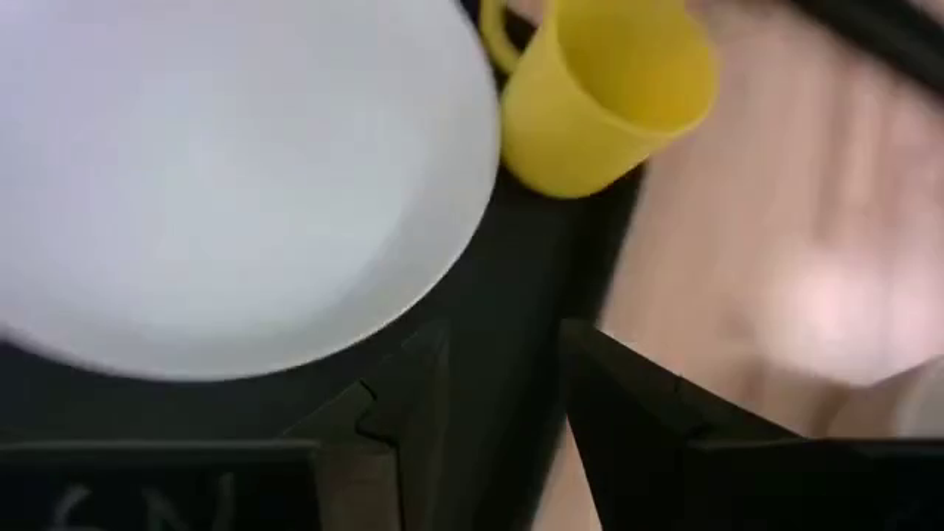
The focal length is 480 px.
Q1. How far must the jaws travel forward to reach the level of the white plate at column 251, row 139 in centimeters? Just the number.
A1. 15.6

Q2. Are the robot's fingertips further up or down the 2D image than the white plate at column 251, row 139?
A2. down

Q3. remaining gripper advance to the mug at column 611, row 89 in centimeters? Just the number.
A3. 18.0

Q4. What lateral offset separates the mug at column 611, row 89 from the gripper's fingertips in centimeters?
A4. right: 6.5

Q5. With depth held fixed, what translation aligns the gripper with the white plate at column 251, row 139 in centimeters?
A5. left: 12.2, then up: 3.1

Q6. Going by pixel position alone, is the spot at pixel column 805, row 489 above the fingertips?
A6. no

